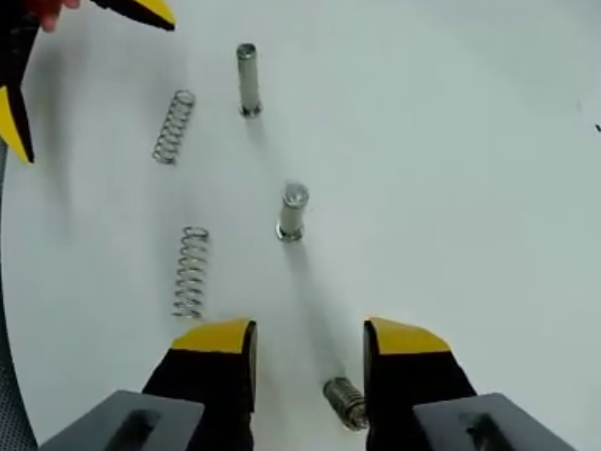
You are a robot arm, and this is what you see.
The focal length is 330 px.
Need to know the nearer one: pixel (353, 137) or pixel (265, 291). Tell me briefly. Answer: Pixel (265, 291) is nearer the lens.
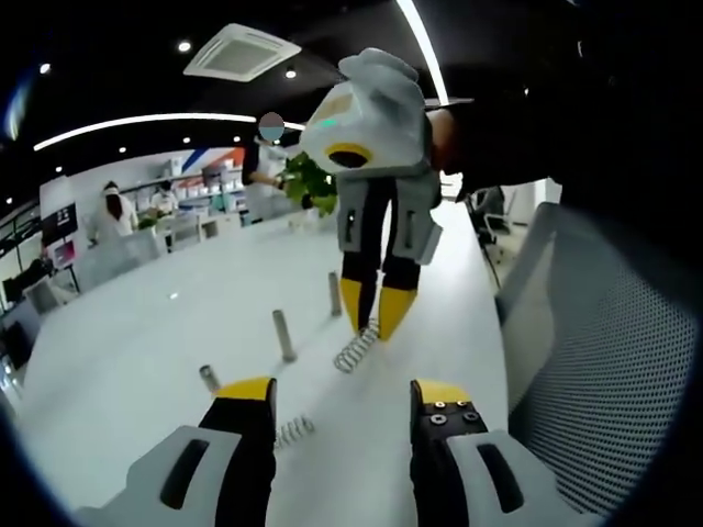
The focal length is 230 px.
Need to know the nearer one: pixel (205, 104) or pixel (383, 368). Tell me briefly. Answer: Pixel (383, 368) is nearer the lens.
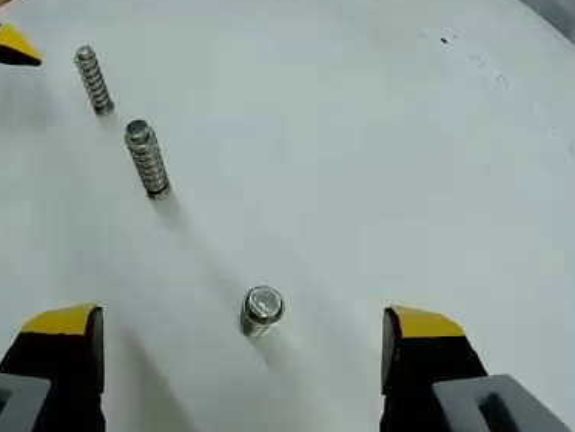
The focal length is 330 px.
Need to know the nearer one: pixel (181, 165) or pixel (276, 76). Tell me briefly. Answer: Pixel (181, 165) is nearer the lens.
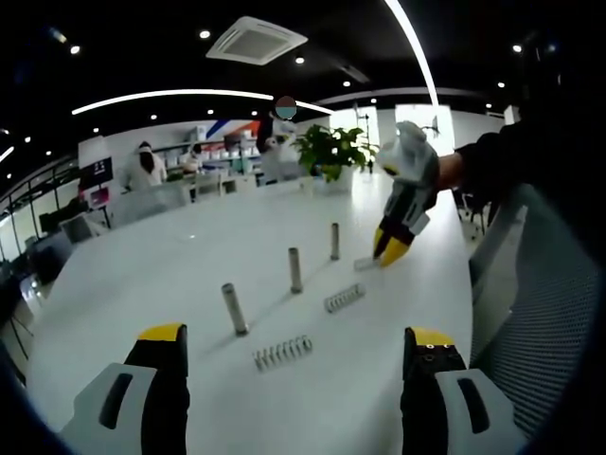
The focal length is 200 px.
Need to know the nearer one: pixel (309, 225) or pixel (139, 152). Tell me briefly. Answer: Pixel (309, 225) is nearer the lens.
